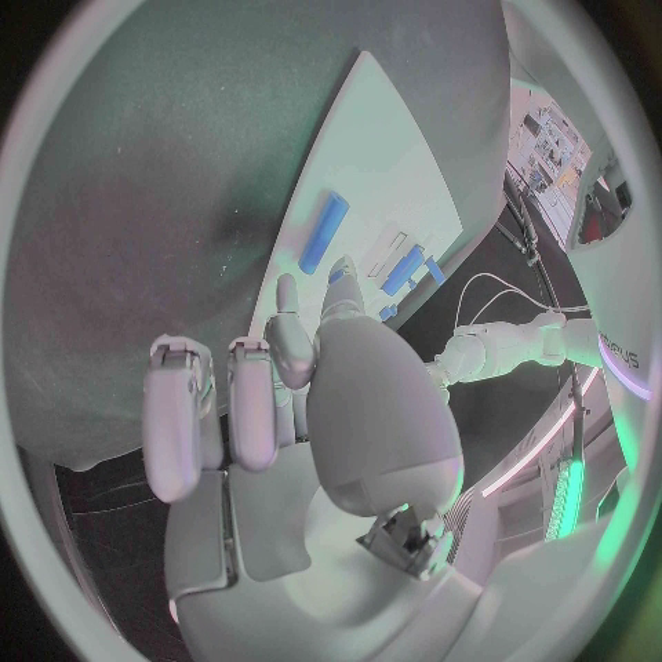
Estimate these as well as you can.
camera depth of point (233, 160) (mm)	69
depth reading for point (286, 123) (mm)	68
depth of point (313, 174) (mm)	94
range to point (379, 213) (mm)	150
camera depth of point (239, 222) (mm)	97
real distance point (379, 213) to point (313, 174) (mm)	80
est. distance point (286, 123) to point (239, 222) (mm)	52
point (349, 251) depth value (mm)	171
